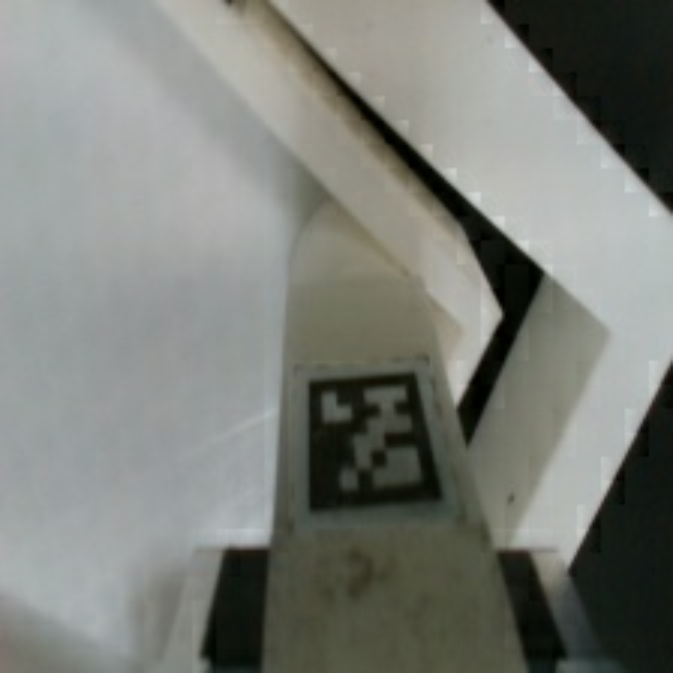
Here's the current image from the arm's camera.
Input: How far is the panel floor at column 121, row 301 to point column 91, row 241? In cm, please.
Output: 1.2 cm.
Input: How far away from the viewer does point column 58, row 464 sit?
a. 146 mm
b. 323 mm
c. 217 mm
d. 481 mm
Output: a
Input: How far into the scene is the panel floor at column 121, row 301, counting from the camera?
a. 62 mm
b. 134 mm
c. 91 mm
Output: b
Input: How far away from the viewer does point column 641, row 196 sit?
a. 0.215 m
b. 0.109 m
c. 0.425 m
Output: b
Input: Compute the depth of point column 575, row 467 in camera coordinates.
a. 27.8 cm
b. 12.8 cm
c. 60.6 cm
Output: b
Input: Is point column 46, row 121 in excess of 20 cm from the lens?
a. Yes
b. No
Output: b
